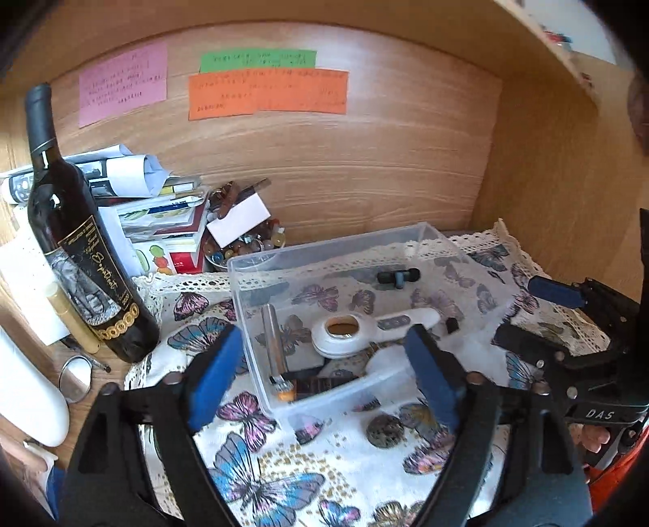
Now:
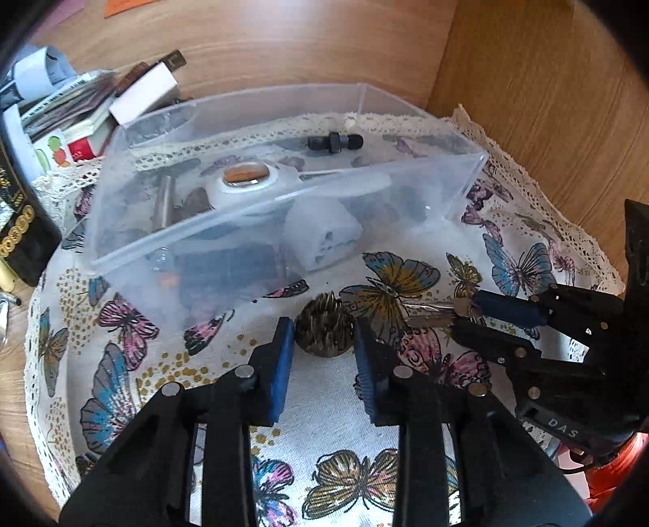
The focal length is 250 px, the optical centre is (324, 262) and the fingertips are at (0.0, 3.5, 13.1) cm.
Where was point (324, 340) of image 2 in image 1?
[388, 439]
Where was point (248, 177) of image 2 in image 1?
[344, 330]
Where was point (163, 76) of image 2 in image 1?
[256, 206]
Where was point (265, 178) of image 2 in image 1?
[355, 333]
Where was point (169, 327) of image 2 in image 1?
[285, 427]
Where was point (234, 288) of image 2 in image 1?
[331, 406]
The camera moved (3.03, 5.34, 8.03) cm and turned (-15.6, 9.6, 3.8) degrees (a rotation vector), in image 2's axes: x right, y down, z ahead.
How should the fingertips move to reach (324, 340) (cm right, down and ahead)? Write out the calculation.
In image 1: (388, 439)
Lens distortion: too large to triangulate
Depth by eye ≈ 12.3 cm
Right of the camera ≈ 0.0 cm
Down from the camera ≈ 4.0 cm
From the fingertips = (right, down, depth) − fingertips = (0.0, 4.0, 12.3) − (0.0, 3.5, 13.1) = (0.0, 0.5, -0.8) cm
Is that point where the fingertips would close? yes
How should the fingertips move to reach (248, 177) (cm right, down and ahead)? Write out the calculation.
In image 1: (344, 330)
Lens distortion: too large to triangulate
Depth by eye ≈ 14.8 cm
Right of the camera ≈ -4.8 cm
Down from the camera ≈ -5.4 cm
From the fingertips = (right, down, depth) − fingertips = (-4.8, -5.4, 14.8) − (0.0, 3.5, 13.1) = (-4.8, -8.9, 1.7) cm
Is that point where the fingertips would close? no
